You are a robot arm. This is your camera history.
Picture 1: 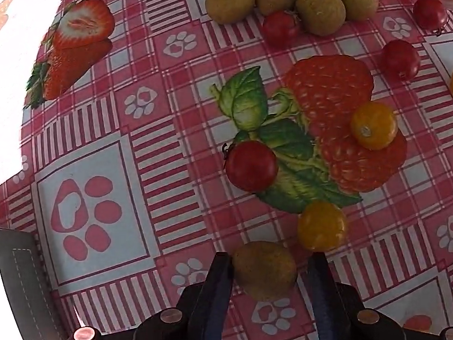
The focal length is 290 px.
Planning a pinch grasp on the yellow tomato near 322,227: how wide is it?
Edge to edge, the yellow tomato near 322,227 spans 20 mm.
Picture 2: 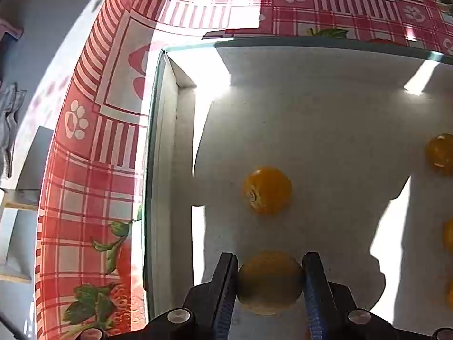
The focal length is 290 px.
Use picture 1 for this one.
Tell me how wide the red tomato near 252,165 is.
A grasp on the red tomato near 252,165 requires a jaw opening of about 22 mm.
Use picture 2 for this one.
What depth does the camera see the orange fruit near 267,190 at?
The distance between the lens and the orange fruit near 267,190 is 129 mm.
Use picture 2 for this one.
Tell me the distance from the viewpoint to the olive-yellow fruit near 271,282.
The olive-yellow fruit near 271,282 lies at roughly 112 mm from the camera.
